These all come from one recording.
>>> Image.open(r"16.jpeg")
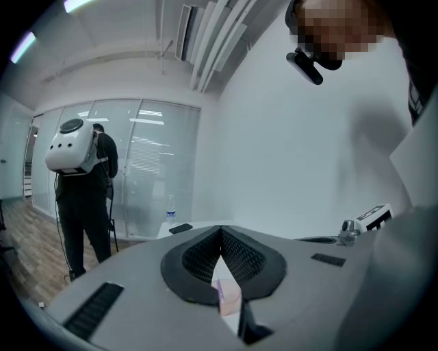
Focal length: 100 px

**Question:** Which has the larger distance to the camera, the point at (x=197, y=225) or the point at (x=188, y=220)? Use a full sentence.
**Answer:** Comparing how far the point at (x=197, y=225) and the point at (x=188, y=220) are from the camera, the farther is the point at (x=188, y=220).

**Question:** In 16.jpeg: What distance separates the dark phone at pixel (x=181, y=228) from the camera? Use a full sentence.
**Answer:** The dark phone at pixel (x=181, y=228) has a depth from the camera of 0.62 m.

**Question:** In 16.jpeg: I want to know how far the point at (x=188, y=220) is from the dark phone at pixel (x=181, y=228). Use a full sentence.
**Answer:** distance from the point at (x=188, y=220) to the dark phone at pixel (x=181, y=228) is roughly 1.07 m

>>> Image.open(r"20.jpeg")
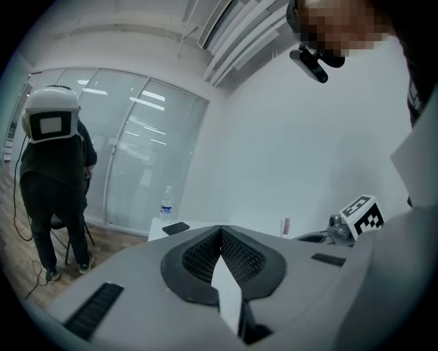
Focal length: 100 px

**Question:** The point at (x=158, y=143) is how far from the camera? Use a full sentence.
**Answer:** The point at (x=158, y=143) lies at roughly 1.26 m from the camera.

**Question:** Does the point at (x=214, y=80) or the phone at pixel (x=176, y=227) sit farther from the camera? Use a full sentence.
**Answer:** Between the point at (x=214, y=80) and the phone at pixel (x=176, y=227), the greater distance from the camera belongs to the point at (x=214, y=80).

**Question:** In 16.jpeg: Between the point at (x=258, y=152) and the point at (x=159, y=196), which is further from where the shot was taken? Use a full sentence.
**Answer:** Seen from the camera, of the point at (x=159, y=196) and the point at (x=258, y=152) the further one is the point at (x=159, y=196).

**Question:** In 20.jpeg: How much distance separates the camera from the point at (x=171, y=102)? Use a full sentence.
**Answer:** The distance from the camera to the point at (x=171, y=102) comes out to 1.27 m.

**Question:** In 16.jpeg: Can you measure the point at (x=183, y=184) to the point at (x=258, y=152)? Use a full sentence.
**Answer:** From the point at (x=183, y=184) to the point at (x=258, y=152) it is 1.24 m.

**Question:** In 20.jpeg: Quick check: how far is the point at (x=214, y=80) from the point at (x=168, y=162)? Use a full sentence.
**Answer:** Going straight from the point at (x=214, y=80) to the point at (x=168, y=162) covers 1.59 m.

